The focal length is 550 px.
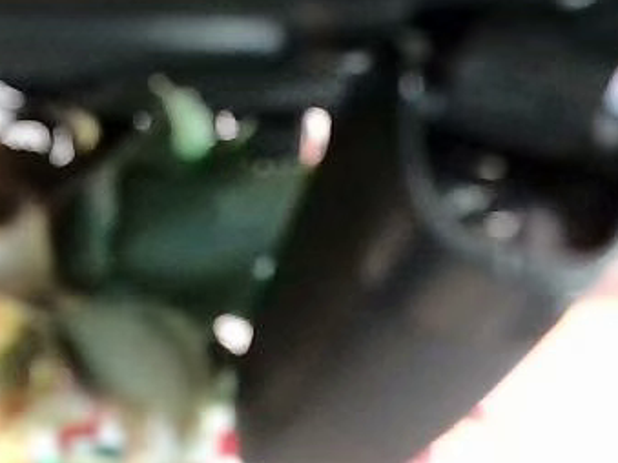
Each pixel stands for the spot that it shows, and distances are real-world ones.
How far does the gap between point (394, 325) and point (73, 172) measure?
7.5cm

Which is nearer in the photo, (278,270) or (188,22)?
(188,22)

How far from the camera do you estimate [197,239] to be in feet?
0.36

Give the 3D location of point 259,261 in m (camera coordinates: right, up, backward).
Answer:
(-0.010, -0.006, -0.108)

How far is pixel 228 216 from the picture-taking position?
0.11 m

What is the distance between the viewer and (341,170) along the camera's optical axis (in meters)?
0.07

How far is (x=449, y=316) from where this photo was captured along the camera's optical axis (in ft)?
0.20

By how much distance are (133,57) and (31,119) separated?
0.06m

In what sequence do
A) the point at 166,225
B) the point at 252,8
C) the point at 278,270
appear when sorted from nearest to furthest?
the point at 252,8, the point at 278,270, the point at 166,225

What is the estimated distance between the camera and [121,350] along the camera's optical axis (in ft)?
0.33

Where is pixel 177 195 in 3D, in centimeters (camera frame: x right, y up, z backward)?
(-2.7, 0.7, -11.4)

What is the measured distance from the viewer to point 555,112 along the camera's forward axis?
6.0 cm

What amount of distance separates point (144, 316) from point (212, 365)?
0.054ft

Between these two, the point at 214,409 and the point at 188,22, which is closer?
the point at 188,22

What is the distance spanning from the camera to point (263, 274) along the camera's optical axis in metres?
0.10

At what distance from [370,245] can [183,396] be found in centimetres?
5.5

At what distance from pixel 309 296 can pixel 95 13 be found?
4.1 cm

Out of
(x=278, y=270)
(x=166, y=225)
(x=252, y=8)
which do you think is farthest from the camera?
(x=166, y=225)

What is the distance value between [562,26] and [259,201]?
67mm

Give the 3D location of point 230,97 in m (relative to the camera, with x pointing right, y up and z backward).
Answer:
(-0.012, 0.020, -0.085)

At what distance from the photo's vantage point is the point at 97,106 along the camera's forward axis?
0.09 m

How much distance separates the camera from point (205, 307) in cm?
10.6

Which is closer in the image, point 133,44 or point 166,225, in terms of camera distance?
point 133,44
